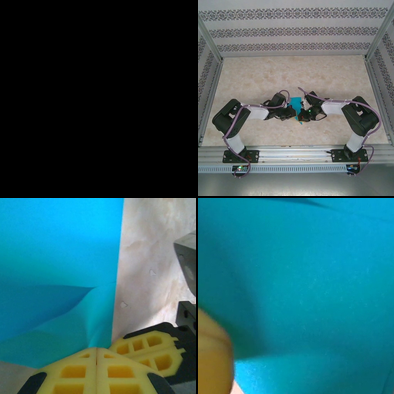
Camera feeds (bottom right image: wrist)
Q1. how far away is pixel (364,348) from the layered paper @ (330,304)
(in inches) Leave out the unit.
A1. 0.5

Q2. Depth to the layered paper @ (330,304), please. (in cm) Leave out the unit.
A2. 6.4

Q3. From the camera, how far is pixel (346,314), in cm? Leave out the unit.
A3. 6.3

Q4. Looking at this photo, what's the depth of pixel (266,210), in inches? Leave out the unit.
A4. 2.5

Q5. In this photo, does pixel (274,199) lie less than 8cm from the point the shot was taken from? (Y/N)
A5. Y.

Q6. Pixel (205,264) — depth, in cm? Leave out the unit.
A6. 7.5

